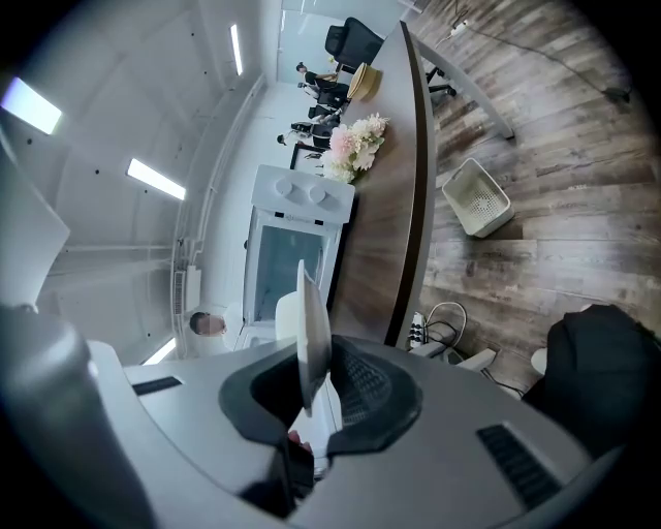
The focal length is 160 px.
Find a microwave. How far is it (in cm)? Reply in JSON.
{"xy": [302, 212], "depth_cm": 36.4}
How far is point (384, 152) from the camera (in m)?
0.281
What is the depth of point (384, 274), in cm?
24.3
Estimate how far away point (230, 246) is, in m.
3.279
